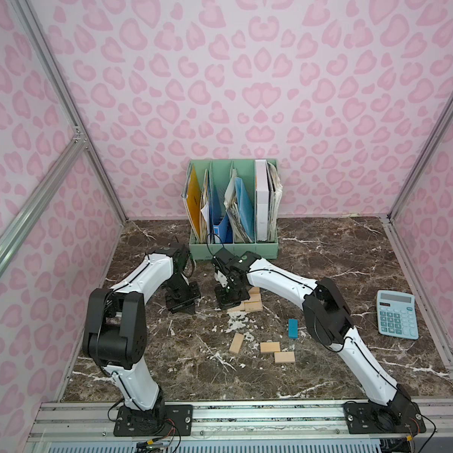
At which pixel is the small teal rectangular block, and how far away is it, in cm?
(293, 324), 91.6 cm
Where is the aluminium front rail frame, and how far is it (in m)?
(67, 425), 0.752 m
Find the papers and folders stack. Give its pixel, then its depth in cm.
(224, 207), 95.7 cm
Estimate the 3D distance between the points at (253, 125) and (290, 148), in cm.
16.3
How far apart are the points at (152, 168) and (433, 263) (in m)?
1.11
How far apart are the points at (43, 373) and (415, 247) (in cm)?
134.8
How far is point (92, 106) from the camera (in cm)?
90.0
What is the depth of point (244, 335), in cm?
90.1
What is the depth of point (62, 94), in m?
0.84
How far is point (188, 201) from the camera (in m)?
0.98
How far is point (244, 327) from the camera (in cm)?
92.0
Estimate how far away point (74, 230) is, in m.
0.95
